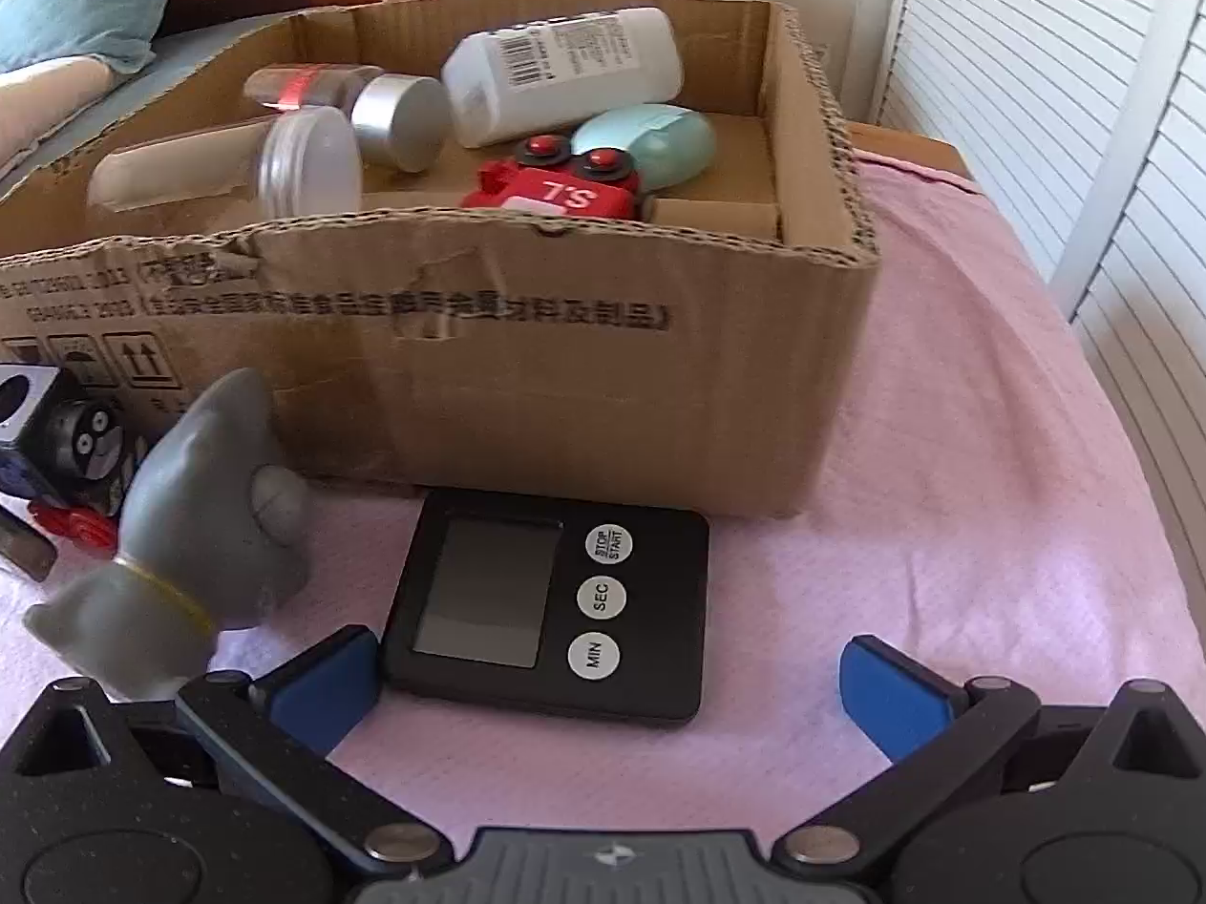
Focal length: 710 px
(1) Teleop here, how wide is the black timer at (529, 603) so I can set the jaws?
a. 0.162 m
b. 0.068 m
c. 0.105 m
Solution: b
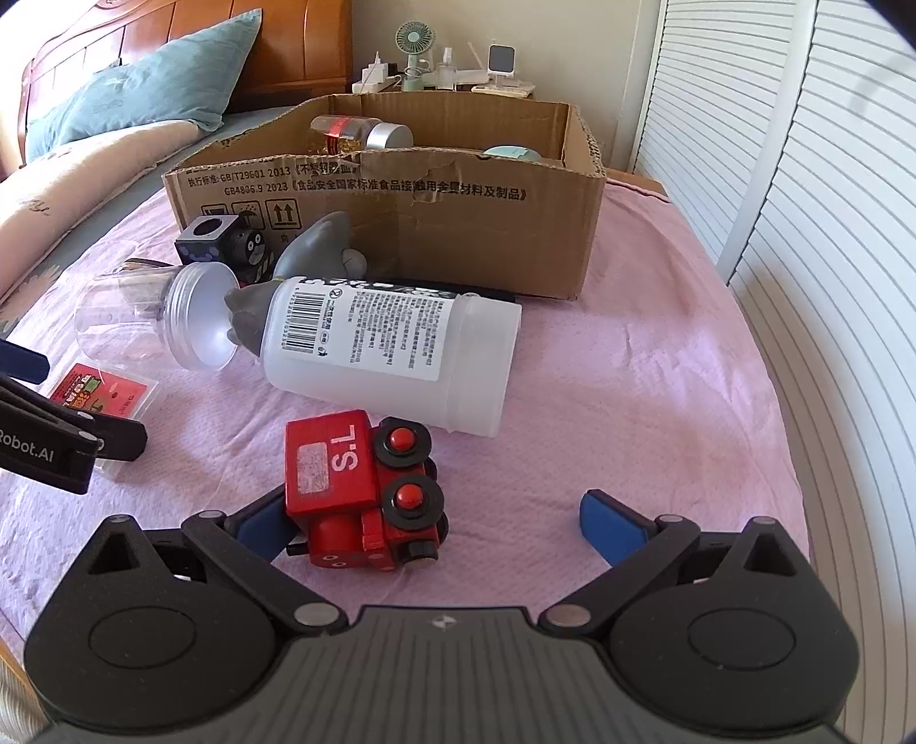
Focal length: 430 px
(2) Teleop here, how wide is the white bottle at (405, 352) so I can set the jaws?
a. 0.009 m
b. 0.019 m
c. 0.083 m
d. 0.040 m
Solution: d
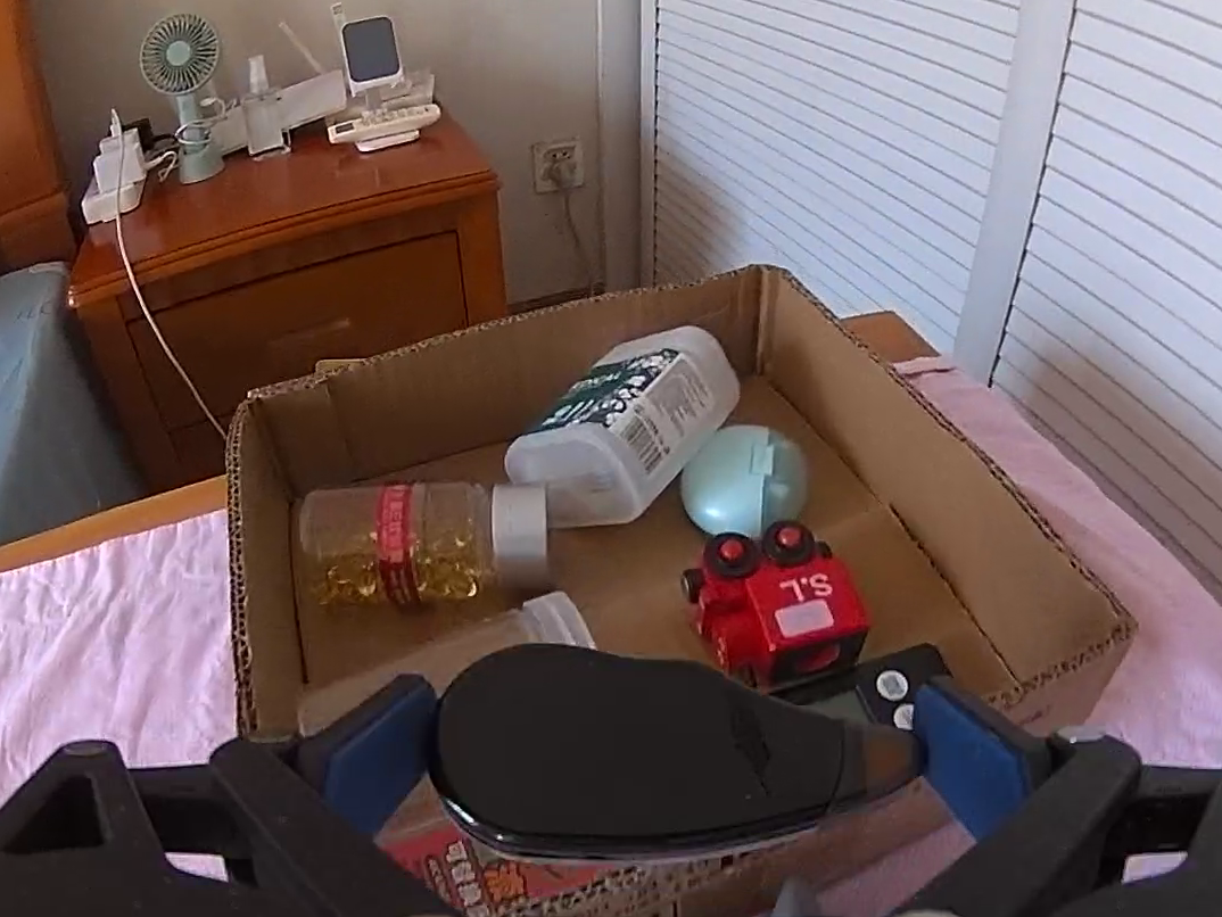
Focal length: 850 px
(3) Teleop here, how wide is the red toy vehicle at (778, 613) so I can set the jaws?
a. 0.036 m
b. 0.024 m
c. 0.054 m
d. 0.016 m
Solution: c
